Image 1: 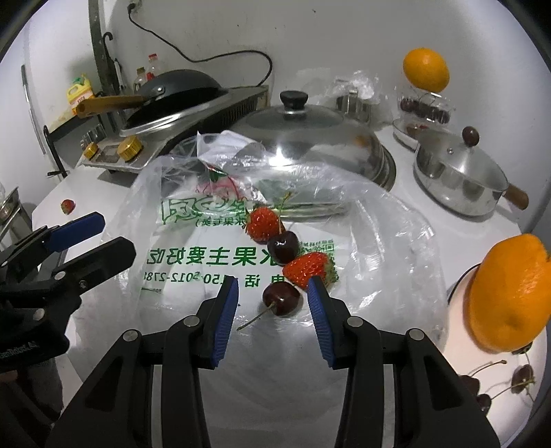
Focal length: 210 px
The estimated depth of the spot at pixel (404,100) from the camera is 11.6 inches.
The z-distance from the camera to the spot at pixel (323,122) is 10.3 inches.
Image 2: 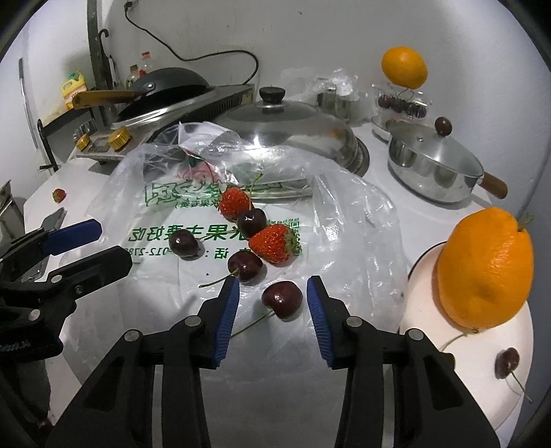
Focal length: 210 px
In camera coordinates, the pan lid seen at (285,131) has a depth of 10.4 inches.
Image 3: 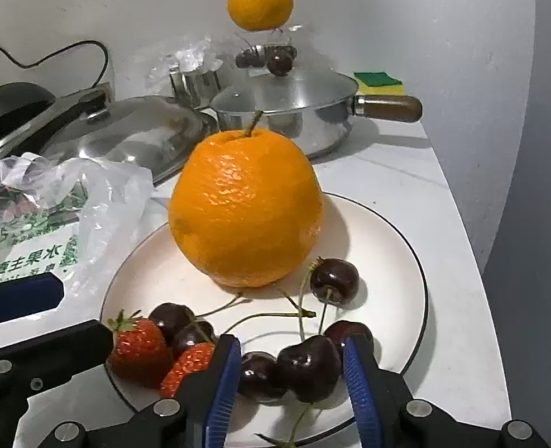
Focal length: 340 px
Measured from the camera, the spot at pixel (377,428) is 2.7 inches away.
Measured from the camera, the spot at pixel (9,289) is 4.9 inches away.
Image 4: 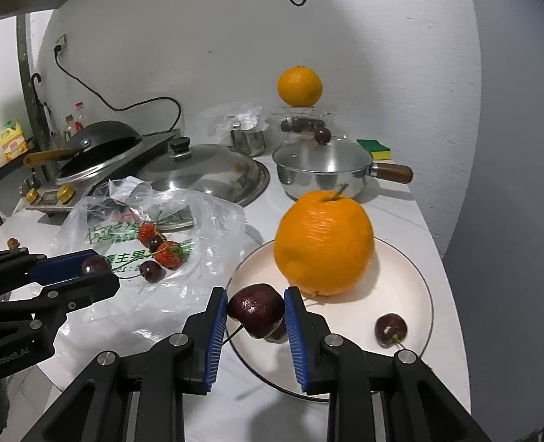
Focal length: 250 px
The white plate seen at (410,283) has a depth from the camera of 8.0 inches.
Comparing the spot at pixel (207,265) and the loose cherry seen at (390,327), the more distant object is the spot at pixel (207,265).
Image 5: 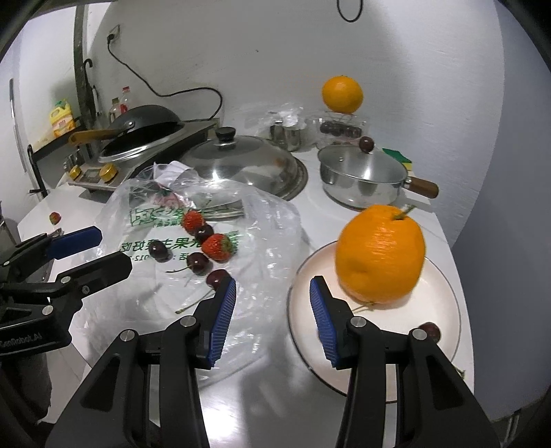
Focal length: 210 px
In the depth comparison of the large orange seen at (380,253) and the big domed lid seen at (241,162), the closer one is the large orange.
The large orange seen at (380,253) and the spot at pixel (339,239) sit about 2.0 inches from each other.
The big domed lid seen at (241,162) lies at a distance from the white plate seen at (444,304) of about 14.5 inches.
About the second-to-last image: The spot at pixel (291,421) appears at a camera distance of 5.4 inches.
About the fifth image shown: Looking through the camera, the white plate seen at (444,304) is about 6.4 inches away.
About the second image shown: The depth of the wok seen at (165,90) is 15.3 inches.
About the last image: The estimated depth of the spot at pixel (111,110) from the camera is 25.0 inches.
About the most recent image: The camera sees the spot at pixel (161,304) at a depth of 8.1 inches.
